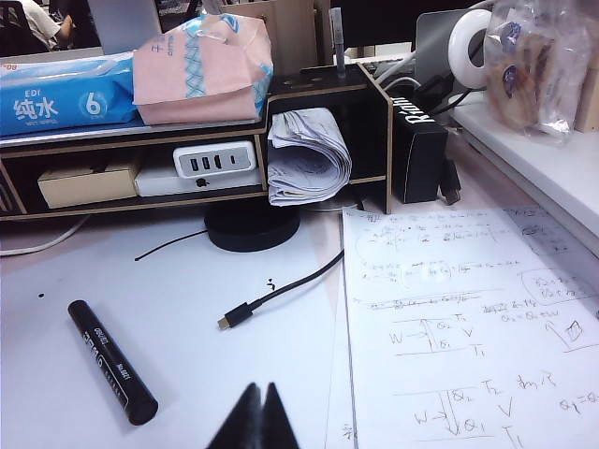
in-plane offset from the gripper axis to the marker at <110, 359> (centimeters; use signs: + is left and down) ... [+12.3, +14.5]
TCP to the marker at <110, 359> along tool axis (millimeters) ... 131
